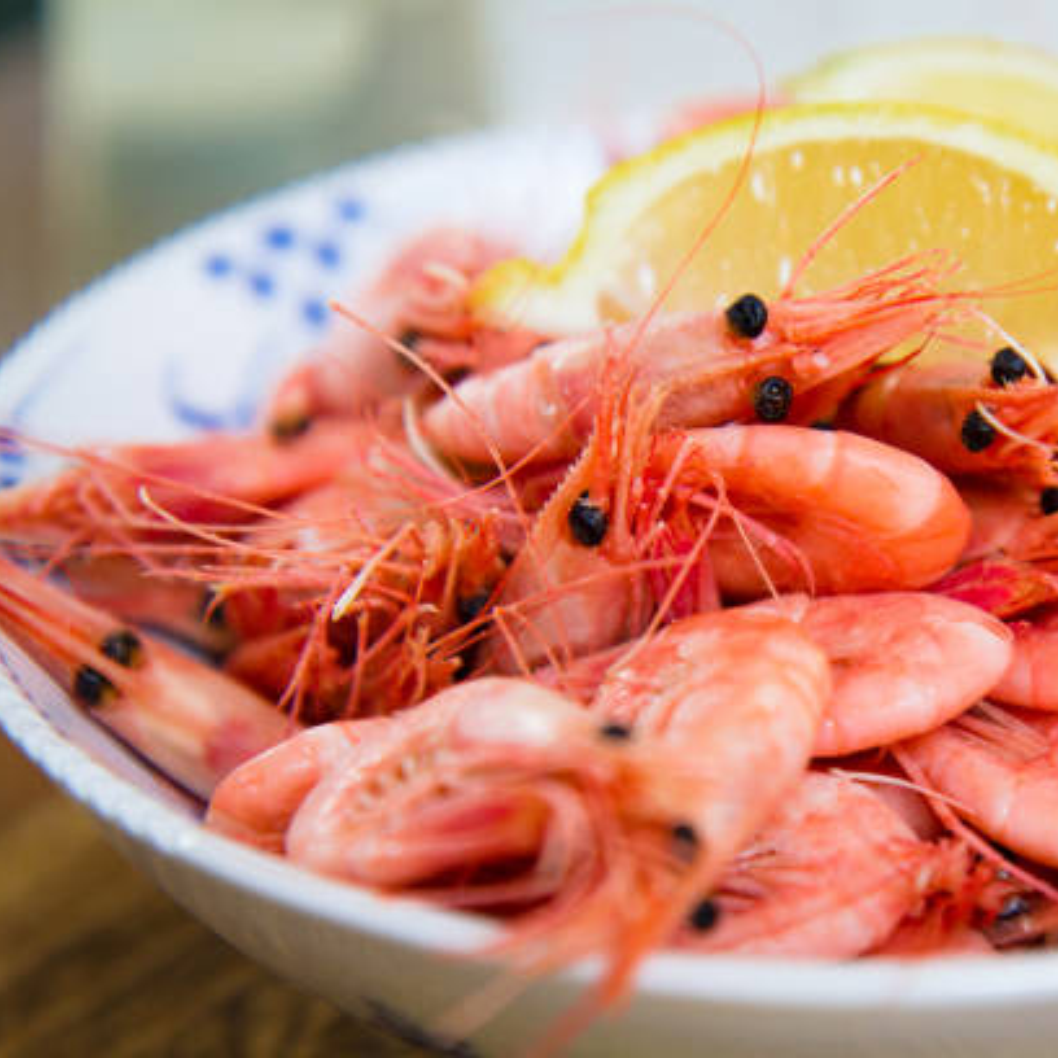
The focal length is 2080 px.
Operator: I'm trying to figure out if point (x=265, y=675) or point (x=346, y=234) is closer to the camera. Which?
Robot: Point (x=265, y=675)
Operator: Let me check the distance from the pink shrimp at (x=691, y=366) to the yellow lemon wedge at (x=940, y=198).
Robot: 1.1 inches
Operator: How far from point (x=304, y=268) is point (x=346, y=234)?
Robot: 0.3 inches
